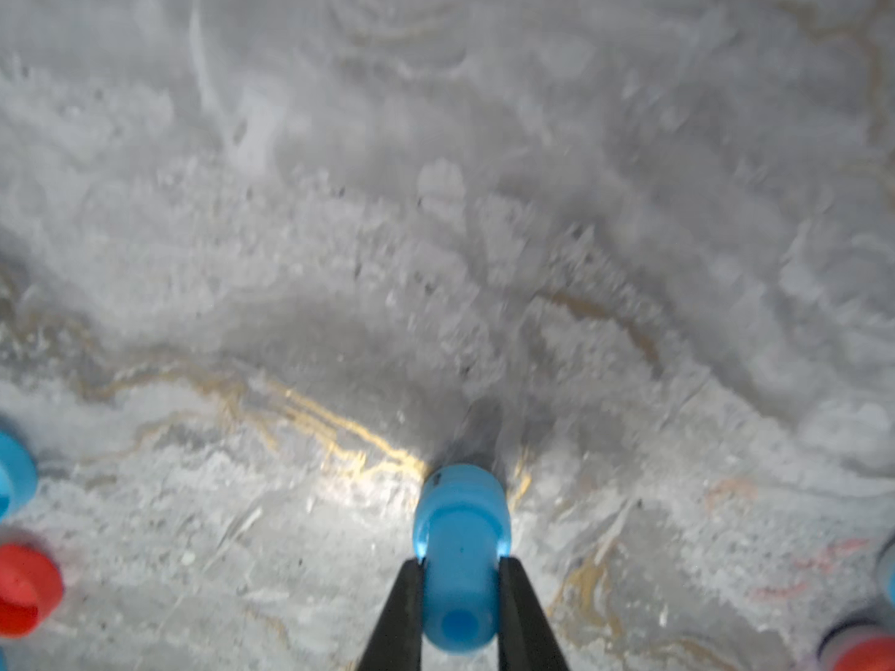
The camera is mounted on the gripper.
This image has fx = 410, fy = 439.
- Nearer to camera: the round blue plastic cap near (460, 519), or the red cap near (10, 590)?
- the round blue plastic cap
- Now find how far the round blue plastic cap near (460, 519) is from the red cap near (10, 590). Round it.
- 14 cm
